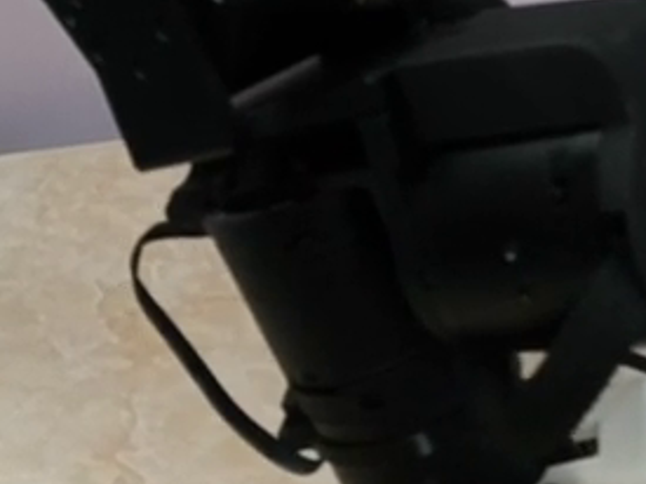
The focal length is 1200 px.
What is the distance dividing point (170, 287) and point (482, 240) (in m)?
0.389

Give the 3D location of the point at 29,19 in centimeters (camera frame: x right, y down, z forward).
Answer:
(-19.2, -14.7, 76.7)

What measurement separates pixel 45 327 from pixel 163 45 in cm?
35.0

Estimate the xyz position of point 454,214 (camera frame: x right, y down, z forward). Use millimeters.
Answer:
(27, -5, 243)

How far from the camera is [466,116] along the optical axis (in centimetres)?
23.9

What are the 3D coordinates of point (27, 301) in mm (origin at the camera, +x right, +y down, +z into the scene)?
(-151, 30, 598)

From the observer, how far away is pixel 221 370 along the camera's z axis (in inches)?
21.57

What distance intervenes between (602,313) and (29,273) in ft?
1.471

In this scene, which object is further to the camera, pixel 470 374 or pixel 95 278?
pixel 95 278

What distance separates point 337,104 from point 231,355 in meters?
0.322

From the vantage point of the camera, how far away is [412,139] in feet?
0.817

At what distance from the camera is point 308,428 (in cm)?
30.5

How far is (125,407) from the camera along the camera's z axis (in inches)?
20.62

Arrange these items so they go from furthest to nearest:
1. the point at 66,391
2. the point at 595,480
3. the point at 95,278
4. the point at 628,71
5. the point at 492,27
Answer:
1. the point at 95,278
2. the point at 66,391
3. the point at 595,480
4. the point at 492,27
5. the point at 628,71

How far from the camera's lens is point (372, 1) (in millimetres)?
272

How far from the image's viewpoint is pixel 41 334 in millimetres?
573

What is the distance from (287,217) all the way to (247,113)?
0.026m

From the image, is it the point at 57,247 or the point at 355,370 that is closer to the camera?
the point at 355,370

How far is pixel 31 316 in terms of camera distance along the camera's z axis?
0.587 meters

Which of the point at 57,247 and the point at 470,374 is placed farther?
the point at 57,247

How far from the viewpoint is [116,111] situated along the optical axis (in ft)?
0.899

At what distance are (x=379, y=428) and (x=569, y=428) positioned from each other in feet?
0.188

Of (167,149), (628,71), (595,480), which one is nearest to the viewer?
(628,71)
